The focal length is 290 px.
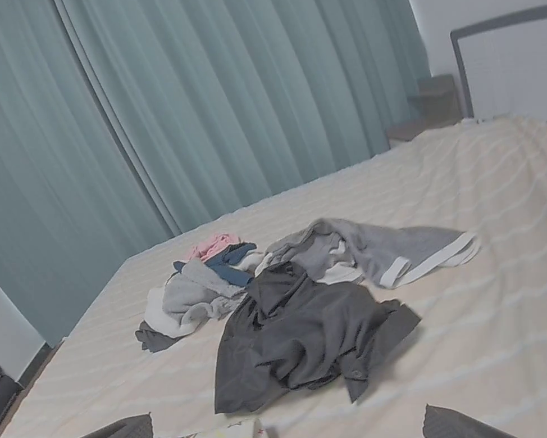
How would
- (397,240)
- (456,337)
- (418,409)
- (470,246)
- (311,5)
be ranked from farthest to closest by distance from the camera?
1. (311,5)
2. (397,240)
3. (470,246)
4. (456,337)
5. (418,409)

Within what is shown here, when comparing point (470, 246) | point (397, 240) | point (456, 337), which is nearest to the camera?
point (456, 337)

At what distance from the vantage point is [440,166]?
0.842 metres

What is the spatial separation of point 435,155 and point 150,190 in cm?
143.4

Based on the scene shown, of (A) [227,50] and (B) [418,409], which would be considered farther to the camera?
(A) [227,50]

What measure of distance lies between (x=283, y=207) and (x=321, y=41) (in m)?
0.941

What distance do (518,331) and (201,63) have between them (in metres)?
1.637

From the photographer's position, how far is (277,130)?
5.149ft

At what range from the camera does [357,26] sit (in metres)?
1.418

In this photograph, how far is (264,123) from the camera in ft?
5.096

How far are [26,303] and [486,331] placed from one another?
2.784m

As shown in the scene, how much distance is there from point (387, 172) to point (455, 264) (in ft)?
2.082

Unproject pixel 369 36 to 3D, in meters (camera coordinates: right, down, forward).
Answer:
(0.507, -1.003, 1.442)

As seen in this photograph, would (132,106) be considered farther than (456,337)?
Yes

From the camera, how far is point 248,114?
153.4 cm

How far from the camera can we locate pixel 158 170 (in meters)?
1.597

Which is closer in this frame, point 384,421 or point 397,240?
point 384,421

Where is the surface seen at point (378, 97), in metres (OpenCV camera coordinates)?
(0.582, -0.700, 1.571)

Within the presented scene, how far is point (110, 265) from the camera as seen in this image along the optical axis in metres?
1.814

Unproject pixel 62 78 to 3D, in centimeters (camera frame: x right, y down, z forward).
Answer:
(-117.8, -83.4, 138.6)

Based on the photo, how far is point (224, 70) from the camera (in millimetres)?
1451

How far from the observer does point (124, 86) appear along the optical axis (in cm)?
143.3

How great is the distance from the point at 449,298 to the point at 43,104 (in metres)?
2.085
